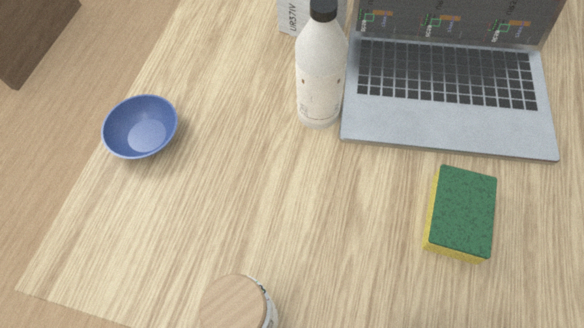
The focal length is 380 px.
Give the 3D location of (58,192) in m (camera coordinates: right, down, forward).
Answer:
(-0.874, 0.109, 1.421)

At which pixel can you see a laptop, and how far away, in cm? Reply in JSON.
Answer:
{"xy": [451, 78], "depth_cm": 58.4}

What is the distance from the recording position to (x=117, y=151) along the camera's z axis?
1.749ft

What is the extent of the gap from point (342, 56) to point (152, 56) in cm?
36.2

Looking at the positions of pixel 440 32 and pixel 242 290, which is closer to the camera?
pixel 242 290

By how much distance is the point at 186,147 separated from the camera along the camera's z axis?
0.560 m

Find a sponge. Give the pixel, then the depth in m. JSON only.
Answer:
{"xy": [461, 215], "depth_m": 0.461}

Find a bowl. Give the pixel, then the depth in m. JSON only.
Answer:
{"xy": [139, 127], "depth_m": 0.574}

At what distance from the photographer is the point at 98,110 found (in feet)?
5.206

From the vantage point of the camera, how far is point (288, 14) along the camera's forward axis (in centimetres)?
61.3

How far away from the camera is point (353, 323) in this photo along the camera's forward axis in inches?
17.50

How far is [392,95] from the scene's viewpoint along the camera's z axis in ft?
1.882

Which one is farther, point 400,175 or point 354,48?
point 354,48

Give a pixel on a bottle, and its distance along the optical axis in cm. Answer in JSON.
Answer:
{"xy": [321, 66], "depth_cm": 44.2}

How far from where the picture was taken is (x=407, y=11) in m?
0.591

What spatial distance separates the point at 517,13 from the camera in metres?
0.570

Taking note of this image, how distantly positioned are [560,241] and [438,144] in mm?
191

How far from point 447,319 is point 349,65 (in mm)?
386

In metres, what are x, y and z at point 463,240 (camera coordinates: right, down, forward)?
(0.202, 0.090, 0.447)

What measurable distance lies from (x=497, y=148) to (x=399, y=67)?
189 millimetres

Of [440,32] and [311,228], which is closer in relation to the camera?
[311,228]
